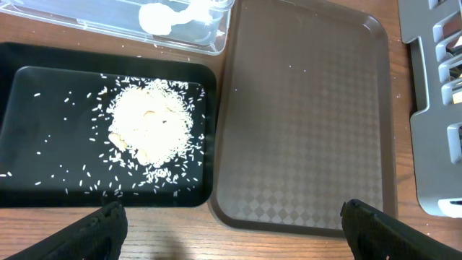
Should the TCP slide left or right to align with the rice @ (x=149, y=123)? left
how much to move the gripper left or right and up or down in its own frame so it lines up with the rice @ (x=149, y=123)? left by 0.111 m / down by 0.057 m
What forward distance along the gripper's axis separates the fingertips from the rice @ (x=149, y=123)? roughly 0.215 m
